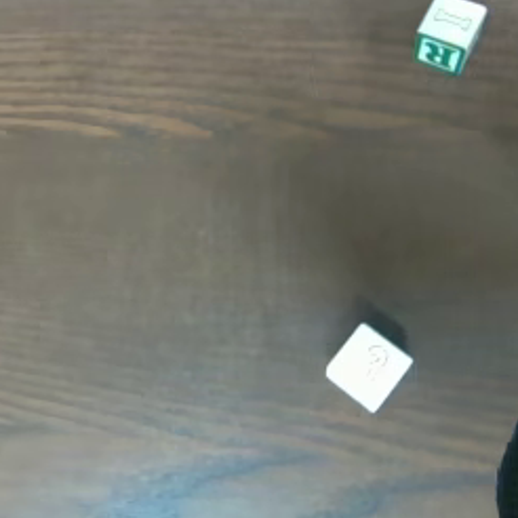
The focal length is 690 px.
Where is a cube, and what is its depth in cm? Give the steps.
Pixel: (453, 24)
Edges: (421, 21), (474, 42)
Size in pixels = √((474 - 421)² + (42 - 21)²) = 57 px
Real size ≈ 3.1 cm
Depth = focal length × real size / size in pixels = 690 × 3.1 / 57 = 37.5 cm
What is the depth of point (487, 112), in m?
0.396
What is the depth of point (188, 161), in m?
0.422
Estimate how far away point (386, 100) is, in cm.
41.0
